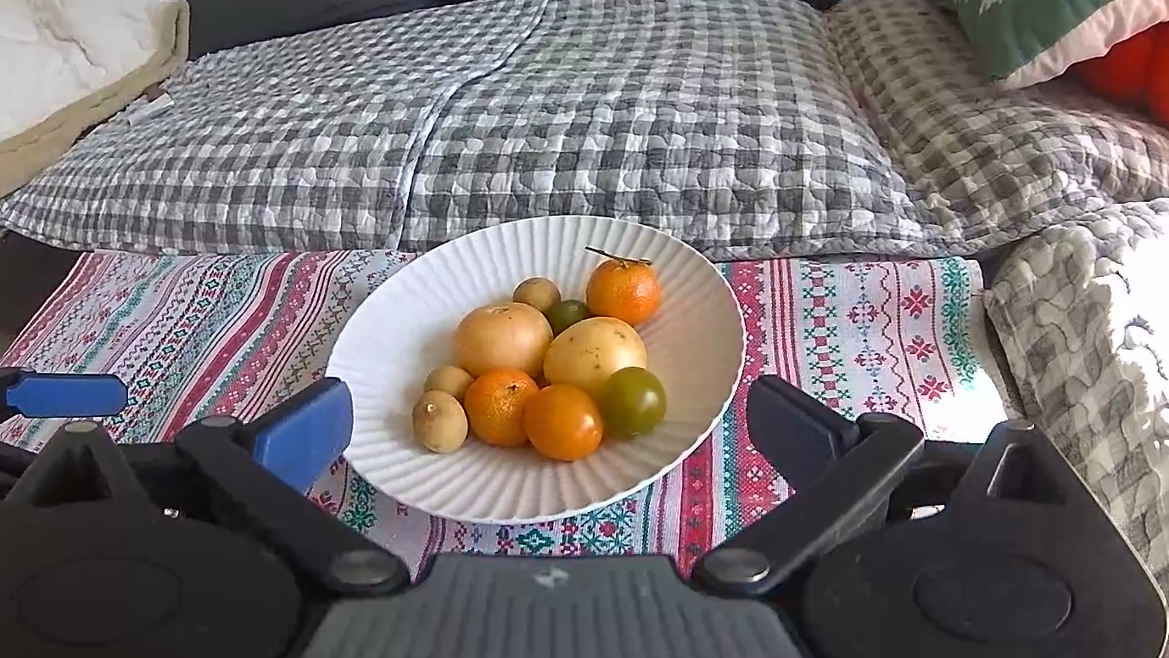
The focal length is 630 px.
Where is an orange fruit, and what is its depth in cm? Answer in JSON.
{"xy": [565, 427], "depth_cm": 26.2}
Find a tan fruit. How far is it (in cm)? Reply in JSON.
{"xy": [589, 350], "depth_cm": 28.8}
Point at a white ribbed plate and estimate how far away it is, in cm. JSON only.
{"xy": [395, 339], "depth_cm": 34.6}
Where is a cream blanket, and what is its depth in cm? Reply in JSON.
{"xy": [75, 63], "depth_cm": 98.4}
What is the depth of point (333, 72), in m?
0.697
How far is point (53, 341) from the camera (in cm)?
44.2
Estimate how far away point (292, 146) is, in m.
0.513
